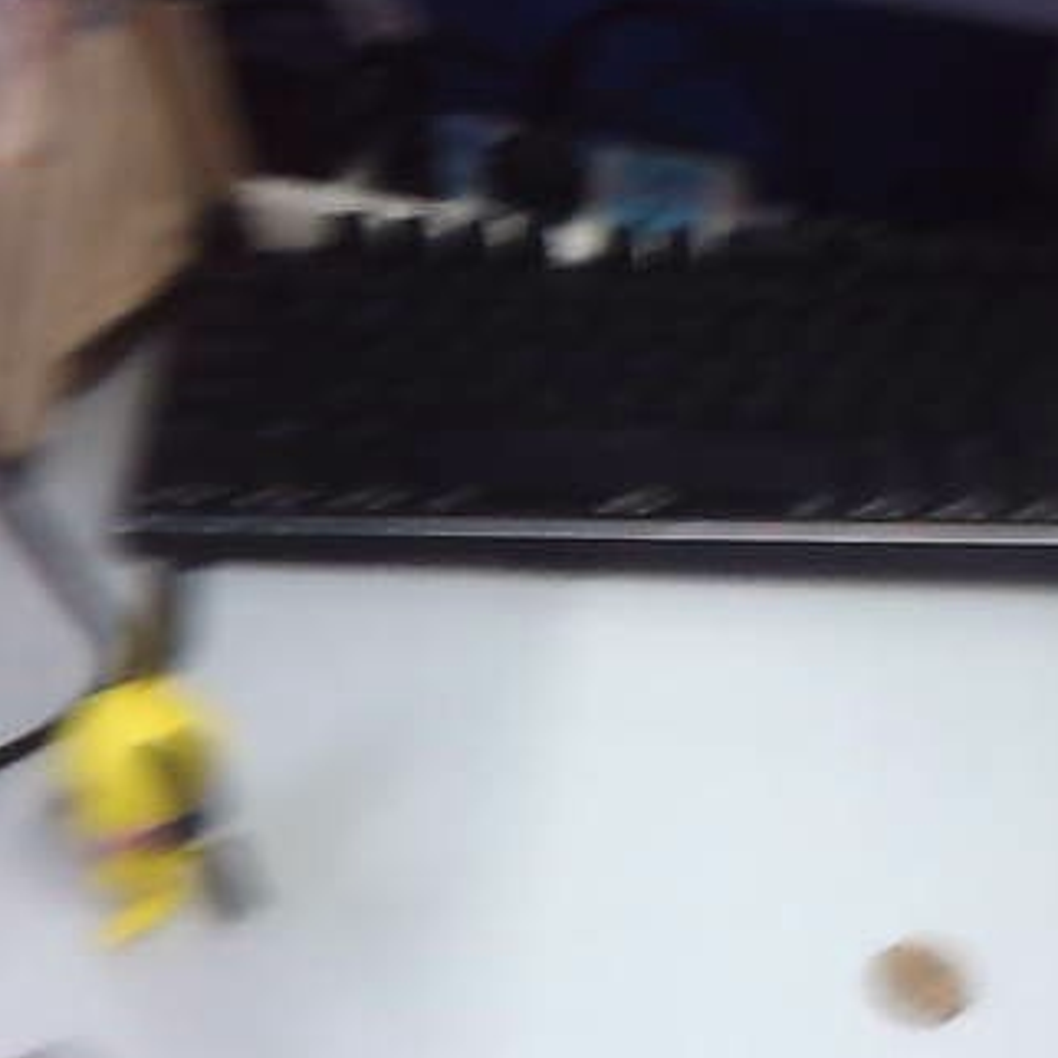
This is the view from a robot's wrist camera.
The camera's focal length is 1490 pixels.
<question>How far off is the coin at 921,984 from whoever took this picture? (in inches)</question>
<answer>12.4 inches.</answer>
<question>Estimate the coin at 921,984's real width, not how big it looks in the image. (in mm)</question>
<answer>23 millimetres.</answer>
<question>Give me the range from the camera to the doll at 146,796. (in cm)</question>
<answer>27.5 centimetres.</answer>
